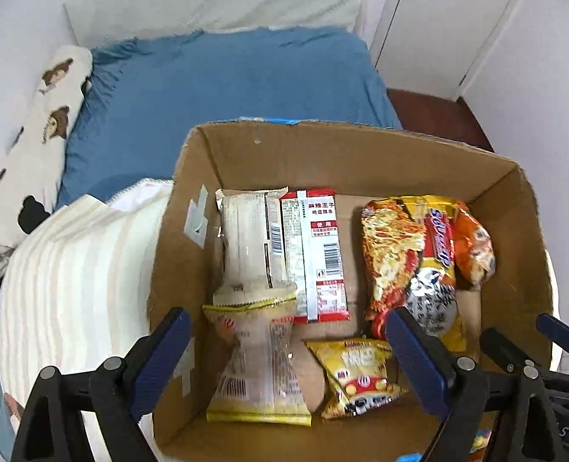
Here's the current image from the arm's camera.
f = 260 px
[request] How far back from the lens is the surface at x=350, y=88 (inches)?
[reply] about 31.6 in
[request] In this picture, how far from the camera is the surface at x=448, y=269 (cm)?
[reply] about 21.1 cm
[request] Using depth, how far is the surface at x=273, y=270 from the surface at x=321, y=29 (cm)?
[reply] about 125.5 cm
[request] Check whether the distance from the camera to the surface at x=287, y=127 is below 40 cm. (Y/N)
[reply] Y
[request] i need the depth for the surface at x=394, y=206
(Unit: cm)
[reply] about 24.8 cm
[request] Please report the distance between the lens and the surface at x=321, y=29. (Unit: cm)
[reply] about 96.7 cm
